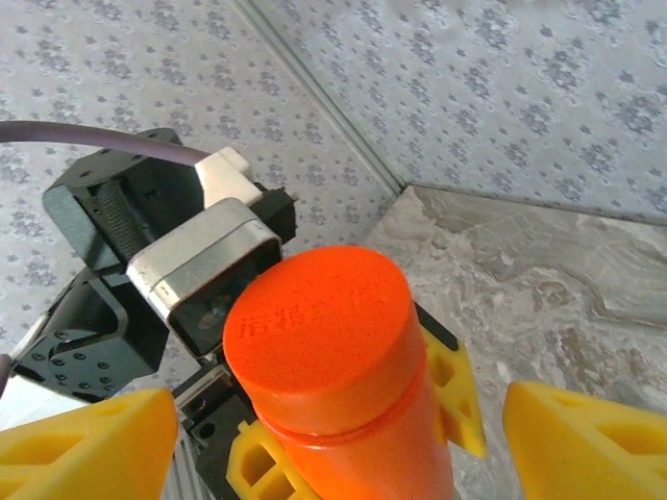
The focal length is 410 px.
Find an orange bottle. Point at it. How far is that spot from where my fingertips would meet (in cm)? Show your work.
Where the fingertips would meet: at (339, 404), depth ≈ 9.3 cm
Orange bottle: at (323, 343), depth ≈ 9.2 cm
Forward = object depth − fingertip depth = 9.2 − 9.3 = -0.1 cm
Right of the fingertips ≈ -0.4 cm
Down from the fingertips ≈ -1.5 cm
Total distance = √(forward² + right² + down²) = √((-0.1)² + (-0.4)² + (-1.5)²) = 1.6 cm
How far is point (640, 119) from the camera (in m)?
0.411
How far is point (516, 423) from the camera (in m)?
0.088
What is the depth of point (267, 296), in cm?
10.8
